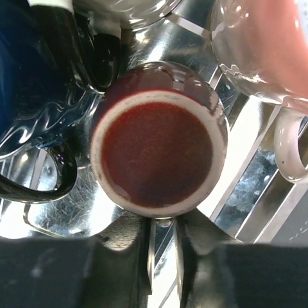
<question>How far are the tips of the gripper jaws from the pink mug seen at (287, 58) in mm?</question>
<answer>99 mm away.</answer>
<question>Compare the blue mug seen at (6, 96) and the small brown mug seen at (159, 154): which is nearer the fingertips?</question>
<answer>Go with the small brown mug.</answer>
